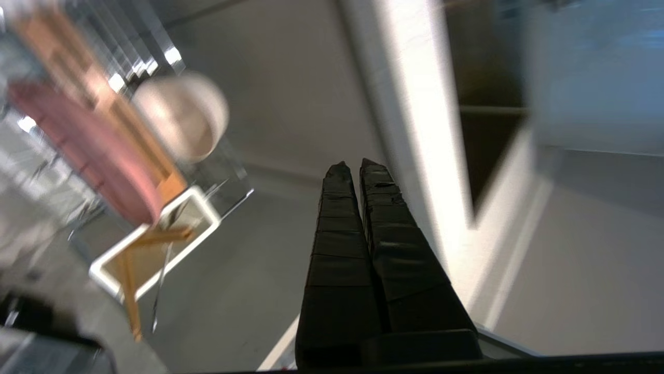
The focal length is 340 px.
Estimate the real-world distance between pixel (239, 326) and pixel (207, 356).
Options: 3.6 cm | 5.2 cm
5.2 cm

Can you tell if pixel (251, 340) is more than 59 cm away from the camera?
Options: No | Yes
No

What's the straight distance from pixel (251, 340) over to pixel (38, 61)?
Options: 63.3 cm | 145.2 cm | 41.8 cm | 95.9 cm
41.8 cm

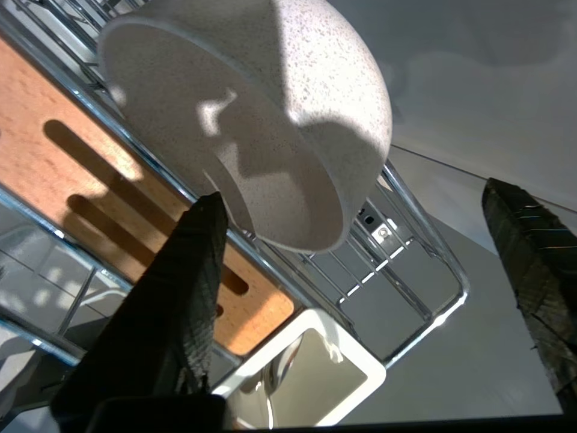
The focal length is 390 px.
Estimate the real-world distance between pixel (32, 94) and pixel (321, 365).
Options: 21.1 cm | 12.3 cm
21.1 cm

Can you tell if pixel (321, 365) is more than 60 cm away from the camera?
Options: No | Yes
No

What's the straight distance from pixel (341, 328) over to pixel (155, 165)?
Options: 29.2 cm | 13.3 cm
13.3 cm

